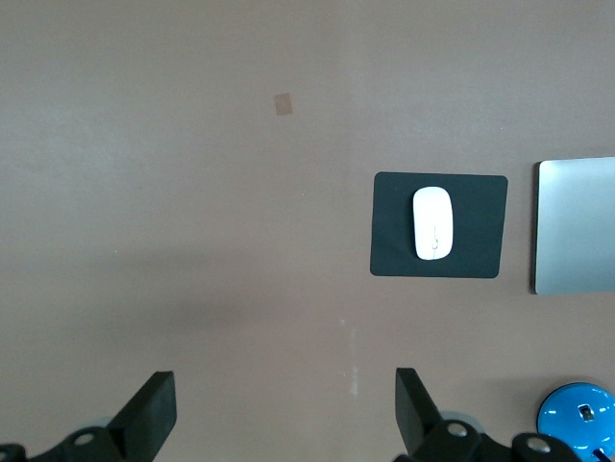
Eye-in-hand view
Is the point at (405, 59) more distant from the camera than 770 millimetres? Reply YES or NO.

NO

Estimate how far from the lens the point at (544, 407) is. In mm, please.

627

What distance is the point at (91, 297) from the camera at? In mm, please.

597

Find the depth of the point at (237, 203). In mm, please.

575

